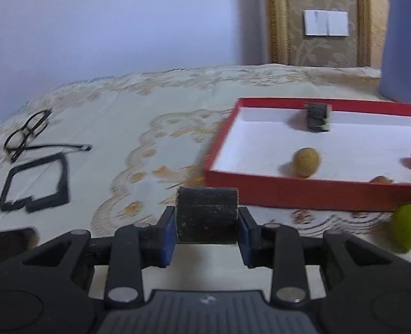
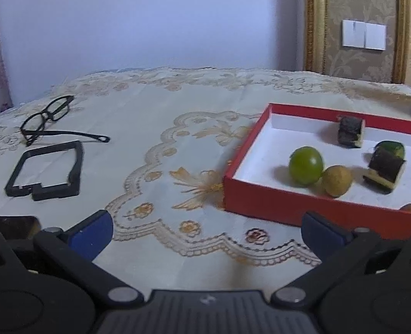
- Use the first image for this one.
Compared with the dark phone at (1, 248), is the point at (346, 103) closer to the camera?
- Nope.
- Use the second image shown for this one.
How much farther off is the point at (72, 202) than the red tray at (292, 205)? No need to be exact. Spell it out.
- Five centimetres.
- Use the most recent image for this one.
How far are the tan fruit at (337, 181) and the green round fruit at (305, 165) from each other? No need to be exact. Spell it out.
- Three centimetres.
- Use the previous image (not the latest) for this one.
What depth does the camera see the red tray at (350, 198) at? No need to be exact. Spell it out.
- Twenty-two centimetres.
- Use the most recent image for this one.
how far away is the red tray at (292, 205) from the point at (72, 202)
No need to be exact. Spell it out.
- Twenty centimetres.
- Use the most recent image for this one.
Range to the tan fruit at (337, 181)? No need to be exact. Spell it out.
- Twenty-three centimetres.
